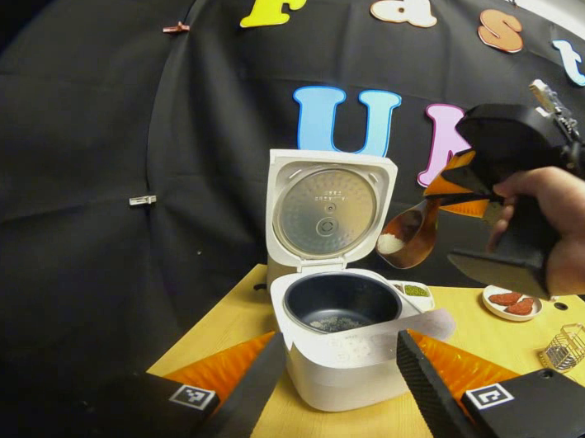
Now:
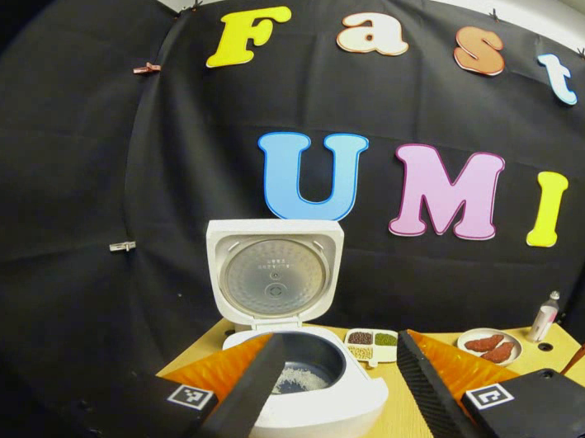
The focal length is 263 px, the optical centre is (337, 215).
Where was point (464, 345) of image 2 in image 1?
[488, 298]
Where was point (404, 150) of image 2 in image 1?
[434, 109]
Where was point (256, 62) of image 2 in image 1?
[291, 23]
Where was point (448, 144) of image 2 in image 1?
[473, 108]
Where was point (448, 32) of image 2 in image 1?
[472, 12]
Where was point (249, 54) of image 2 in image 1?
[285, 17]
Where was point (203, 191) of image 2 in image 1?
[233, 141]
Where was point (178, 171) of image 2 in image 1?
[207, 124]
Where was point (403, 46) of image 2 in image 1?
[432, 20]
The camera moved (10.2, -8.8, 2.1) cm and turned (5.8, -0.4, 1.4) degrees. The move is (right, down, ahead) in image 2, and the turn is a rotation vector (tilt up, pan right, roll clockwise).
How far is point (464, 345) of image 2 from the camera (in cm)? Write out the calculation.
Same point in image 1: (488, 298)
Lens distortion: too large to triangulate
Depth ~ 61.3 cm
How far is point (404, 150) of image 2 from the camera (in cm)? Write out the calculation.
Same point in image 1: (434, 109)
Lens distortion: too large to triangulate
Depth ~ 72.6 cm
